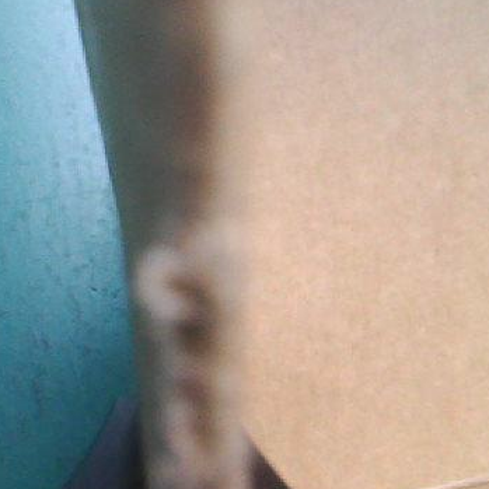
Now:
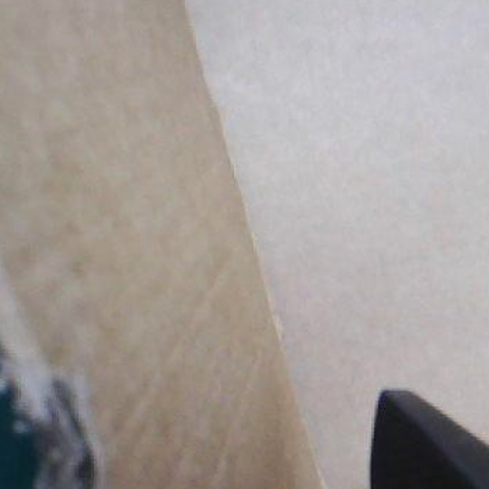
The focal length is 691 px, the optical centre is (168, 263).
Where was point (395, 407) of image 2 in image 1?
on the gripper
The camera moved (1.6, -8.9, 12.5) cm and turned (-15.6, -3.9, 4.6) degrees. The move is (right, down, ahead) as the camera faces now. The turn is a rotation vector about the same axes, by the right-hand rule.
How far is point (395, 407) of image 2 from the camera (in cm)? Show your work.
In image 1: it moves with the camera, so can't triangulate
Depth by eye ≈ 10.9 cm
